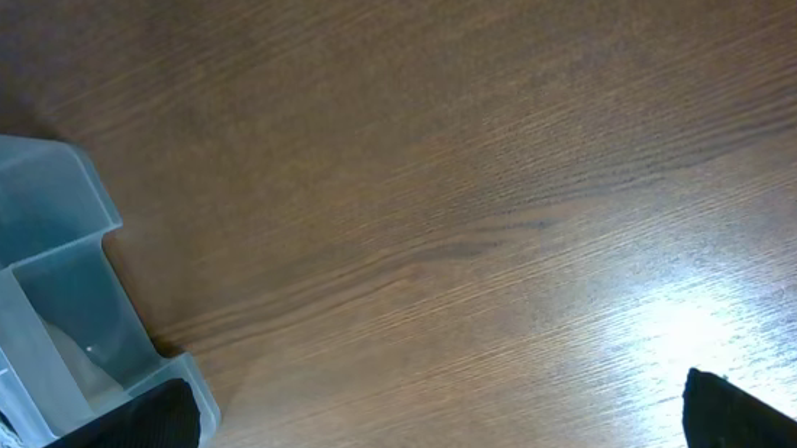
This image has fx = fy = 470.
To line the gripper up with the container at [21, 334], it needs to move 0.19 m left.
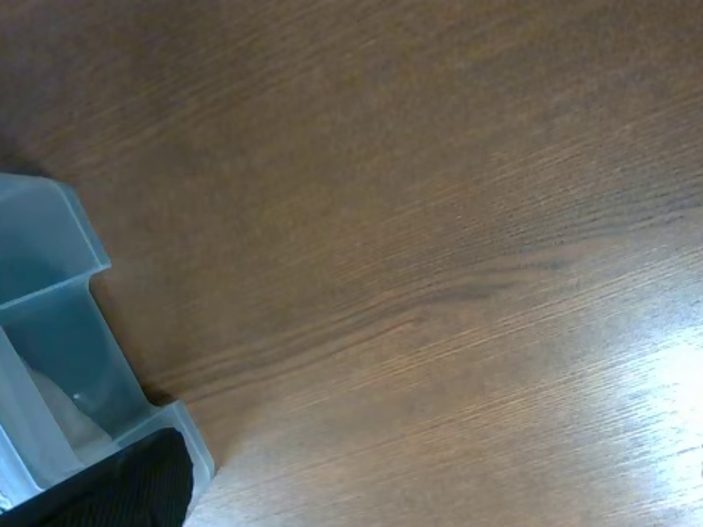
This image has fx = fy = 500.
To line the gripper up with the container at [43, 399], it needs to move 0.19 m left.
